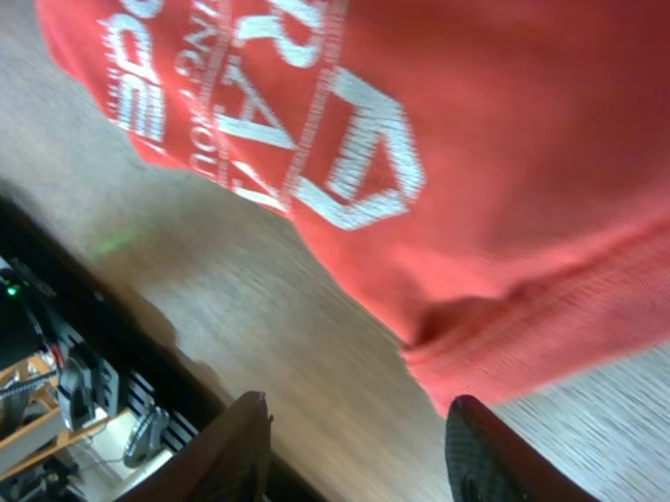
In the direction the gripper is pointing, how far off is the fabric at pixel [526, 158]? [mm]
66 mm
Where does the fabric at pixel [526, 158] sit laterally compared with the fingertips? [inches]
Right 2 in
